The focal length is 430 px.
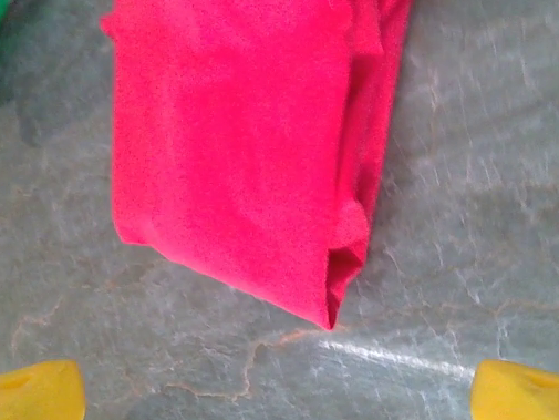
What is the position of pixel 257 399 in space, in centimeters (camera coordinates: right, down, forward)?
(-1.6, 13.4, 30.3)

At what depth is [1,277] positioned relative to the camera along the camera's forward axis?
0.52 metres

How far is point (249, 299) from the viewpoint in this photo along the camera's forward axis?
0.965 ft

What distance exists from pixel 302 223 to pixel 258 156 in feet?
0.14

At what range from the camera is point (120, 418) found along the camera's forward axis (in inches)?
16.23

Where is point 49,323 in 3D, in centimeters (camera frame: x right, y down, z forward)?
(-25.4, 12.4, 46.9)

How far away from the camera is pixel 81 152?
1.270 ft

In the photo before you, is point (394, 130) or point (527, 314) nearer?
point (527, 314)

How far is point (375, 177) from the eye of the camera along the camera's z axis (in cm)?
22.0

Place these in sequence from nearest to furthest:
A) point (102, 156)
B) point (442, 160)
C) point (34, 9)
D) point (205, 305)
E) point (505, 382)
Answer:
point (505, 382)
point (442, 160)
point (205, 305)
point (102, 156)
point (34, 9)

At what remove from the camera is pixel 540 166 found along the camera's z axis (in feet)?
0.61

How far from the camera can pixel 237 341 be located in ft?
1.00

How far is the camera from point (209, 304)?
1.042ft

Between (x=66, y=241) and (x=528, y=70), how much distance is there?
405 millimetres

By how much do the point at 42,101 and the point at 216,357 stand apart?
0.968 ft

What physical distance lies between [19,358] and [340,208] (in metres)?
0.52

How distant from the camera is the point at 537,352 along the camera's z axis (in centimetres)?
19.7

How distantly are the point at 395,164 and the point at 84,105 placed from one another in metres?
0.28

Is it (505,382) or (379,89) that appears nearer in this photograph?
(505,382)

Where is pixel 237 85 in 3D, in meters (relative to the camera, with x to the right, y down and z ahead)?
(-0.022, -0.065, 0.229)

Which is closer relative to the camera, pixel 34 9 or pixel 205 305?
pixel 205 305

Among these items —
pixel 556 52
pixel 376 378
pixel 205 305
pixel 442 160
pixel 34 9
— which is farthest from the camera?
pixel 34 9

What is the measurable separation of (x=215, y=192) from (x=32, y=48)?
29.5 cm
